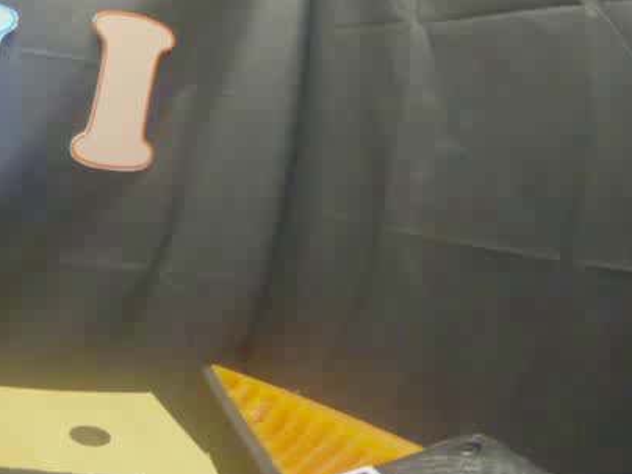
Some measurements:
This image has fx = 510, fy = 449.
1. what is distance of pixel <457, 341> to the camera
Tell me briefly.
Somewhere near 25.9 in.
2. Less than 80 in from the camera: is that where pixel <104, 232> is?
yes
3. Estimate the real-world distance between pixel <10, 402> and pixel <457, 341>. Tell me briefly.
23.6 in
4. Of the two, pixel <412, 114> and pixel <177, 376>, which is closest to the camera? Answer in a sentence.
Pixel <412, 114> sits closer.
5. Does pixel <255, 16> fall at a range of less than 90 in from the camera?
yes
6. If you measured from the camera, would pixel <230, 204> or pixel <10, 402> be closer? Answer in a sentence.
The closer one is pixel <10, 402>.
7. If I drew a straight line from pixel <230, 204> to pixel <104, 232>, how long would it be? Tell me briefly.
Around 9.4 in.
